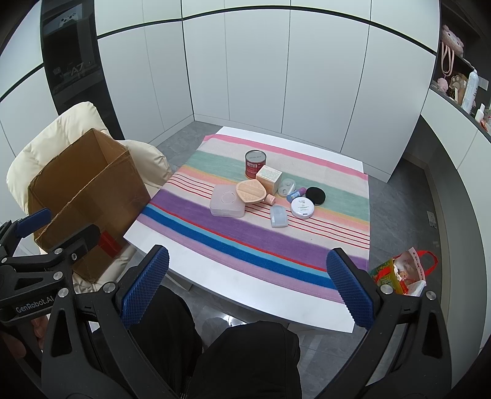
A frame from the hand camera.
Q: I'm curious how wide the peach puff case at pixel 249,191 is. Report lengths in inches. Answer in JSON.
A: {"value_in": 2.6}
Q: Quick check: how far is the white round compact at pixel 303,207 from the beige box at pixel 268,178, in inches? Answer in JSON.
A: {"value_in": 4.2}
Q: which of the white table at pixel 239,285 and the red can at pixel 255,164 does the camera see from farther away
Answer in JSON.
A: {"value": "red can"}
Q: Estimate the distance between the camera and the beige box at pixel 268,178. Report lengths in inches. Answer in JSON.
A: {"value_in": 17.5}
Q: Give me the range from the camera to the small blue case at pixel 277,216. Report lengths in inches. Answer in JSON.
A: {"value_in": 16.4}
